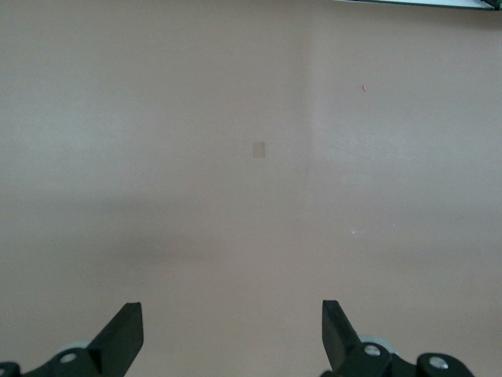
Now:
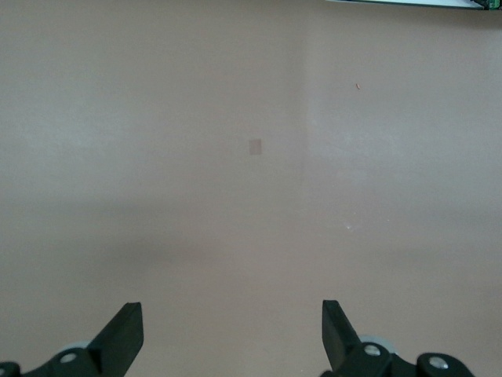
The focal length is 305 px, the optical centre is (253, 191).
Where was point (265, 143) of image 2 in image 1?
[269, 145]
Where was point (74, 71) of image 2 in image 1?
[74, 71]
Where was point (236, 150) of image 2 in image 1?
[239, 152]
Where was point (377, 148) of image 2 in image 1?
[383, 152]
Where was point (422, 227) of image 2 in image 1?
[428, 232]
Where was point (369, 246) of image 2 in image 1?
[374, 251]
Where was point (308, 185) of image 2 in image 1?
[312, 189]
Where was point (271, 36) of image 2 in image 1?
[275, 36]
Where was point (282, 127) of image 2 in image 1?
[286, 129]
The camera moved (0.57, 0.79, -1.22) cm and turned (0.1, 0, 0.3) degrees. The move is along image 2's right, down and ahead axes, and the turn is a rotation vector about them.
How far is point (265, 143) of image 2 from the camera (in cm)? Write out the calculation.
Same point in image 1: (269, 145)
Lens distortion: small
Corrected for the turn = (269, 145) rotated by (-0.1, 0, -0.3) degrees = (269, 145)
Shift in x = 269 - 265 = 4 px, too small to triangulate
Depth ≈ 58.8 cm
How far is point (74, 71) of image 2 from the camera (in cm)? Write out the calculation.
Same point in image 1: (74, 71)
Lens distortion: small
Corrected for the turn = (74, 71) rotated by (-0.1, 0, -0.3) degrees = (73, 73)
Shift in y = 73 - 71 = 2 px, too small to triangulate
Depth ≈ 56.4 cm
